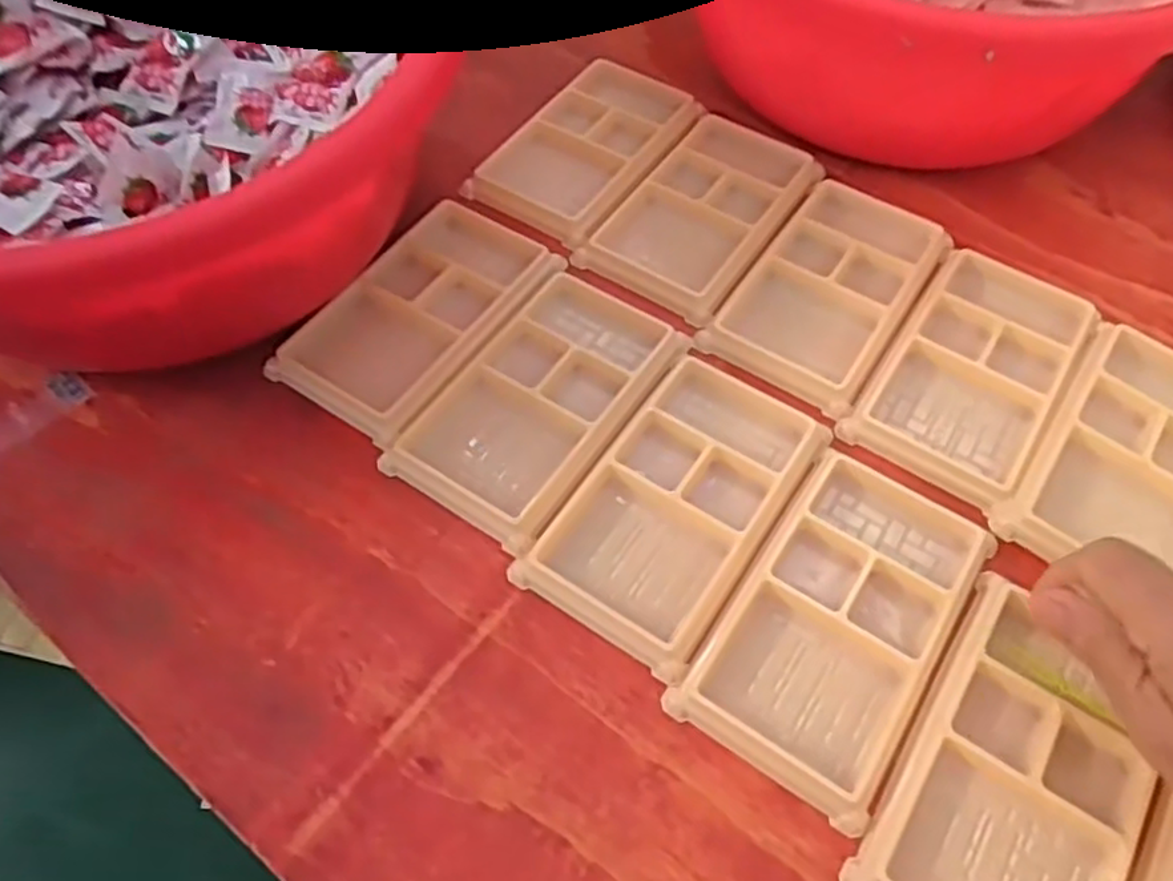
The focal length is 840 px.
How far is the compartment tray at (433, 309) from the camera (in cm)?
40.9
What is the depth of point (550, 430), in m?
0.378
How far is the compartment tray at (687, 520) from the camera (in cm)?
35.6
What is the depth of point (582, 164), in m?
0.463
